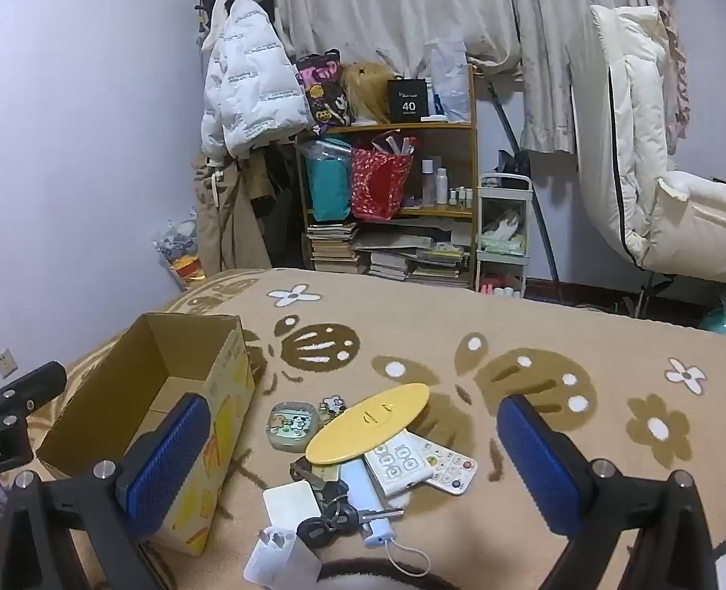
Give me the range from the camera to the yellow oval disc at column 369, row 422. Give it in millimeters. 316 mm.
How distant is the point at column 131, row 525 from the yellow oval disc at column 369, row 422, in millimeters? 283 mm.
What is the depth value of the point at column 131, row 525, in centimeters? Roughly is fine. 5 cm.
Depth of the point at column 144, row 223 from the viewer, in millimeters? 1224 mm.
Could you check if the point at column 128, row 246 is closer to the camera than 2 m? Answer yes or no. Yes.
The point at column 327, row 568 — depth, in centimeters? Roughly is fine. 21 cm.
